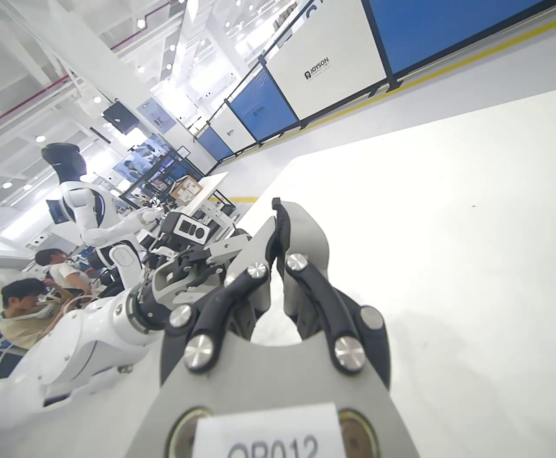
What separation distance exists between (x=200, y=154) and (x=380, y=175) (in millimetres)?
5829

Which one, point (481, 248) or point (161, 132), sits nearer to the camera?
point (481, 248)

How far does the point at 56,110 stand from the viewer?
5.075 m

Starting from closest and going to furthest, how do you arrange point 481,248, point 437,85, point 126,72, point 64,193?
point 481,248 < point 64,193 < point 437,85 < point 126,72

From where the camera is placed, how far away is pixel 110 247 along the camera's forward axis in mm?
1448

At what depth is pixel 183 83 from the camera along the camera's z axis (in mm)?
5438

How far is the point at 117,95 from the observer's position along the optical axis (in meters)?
4.341

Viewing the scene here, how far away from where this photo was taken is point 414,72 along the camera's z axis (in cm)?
190.7

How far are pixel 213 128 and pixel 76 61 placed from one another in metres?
2.936

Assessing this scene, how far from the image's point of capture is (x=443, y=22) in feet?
5.026

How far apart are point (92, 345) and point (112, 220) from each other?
4.798ft

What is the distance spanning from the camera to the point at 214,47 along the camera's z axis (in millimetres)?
4997

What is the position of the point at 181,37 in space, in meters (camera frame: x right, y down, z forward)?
(-2.580, -4.734, 5.033)

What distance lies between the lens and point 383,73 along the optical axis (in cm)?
200.8

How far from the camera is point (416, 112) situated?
1.554 meters

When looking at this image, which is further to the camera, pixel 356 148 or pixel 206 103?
pixel 206 103

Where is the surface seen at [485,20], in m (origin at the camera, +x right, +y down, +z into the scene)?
(1.499, -1.465, 1.408)

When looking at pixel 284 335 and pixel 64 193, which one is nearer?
pixel 284 335

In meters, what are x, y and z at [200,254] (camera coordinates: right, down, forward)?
(-0.086, 0.039, 0.213)

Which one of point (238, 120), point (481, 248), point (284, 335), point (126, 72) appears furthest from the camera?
point (126, 72)

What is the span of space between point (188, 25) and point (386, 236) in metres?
7.146

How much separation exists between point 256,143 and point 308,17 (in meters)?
2.349

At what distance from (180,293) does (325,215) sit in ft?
0.977
